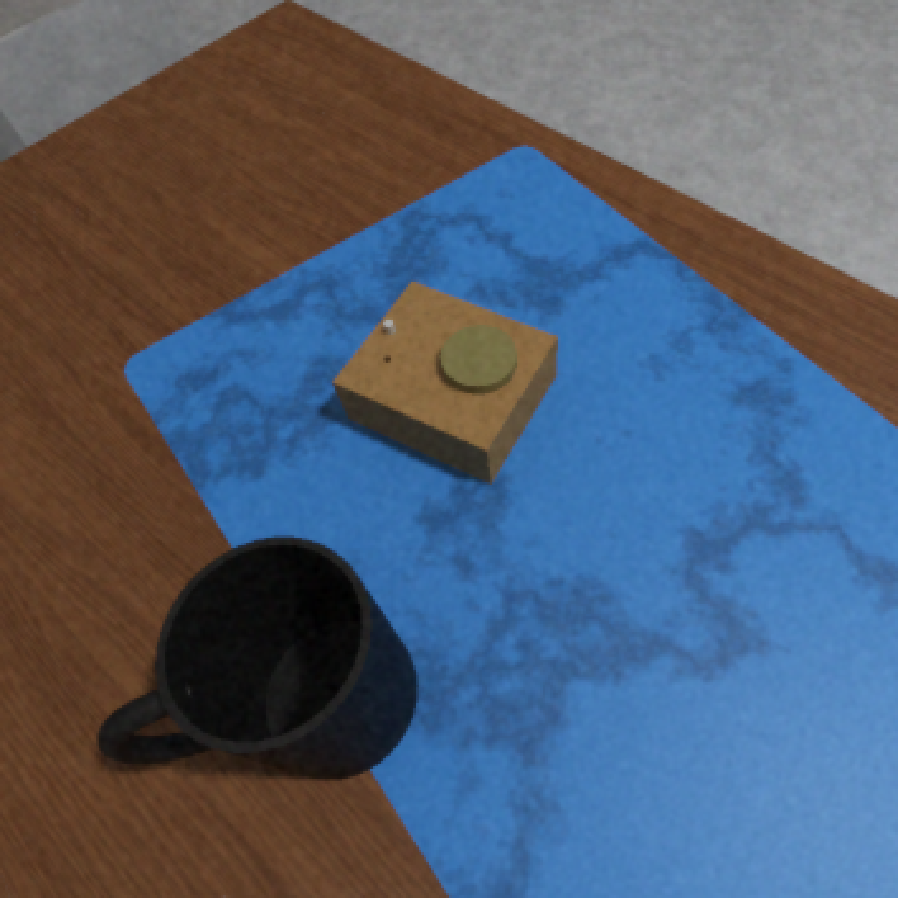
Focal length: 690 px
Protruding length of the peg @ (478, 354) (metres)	0.007
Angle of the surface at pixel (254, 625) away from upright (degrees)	0
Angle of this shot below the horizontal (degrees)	59
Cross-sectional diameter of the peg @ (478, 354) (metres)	0.039
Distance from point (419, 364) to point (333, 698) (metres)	0.186
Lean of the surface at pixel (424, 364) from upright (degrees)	90
